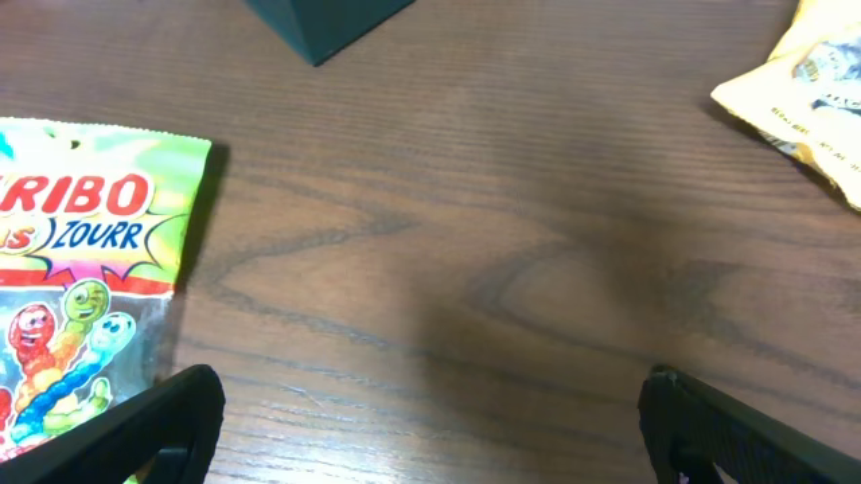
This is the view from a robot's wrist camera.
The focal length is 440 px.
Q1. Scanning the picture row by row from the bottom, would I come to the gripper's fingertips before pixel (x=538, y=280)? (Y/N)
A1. Y

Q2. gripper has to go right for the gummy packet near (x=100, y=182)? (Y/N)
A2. N

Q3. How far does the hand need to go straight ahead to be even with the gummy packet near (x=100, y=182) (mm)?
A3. 132 mm

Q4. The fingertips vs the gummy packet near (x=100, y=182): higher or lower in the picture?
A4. lower

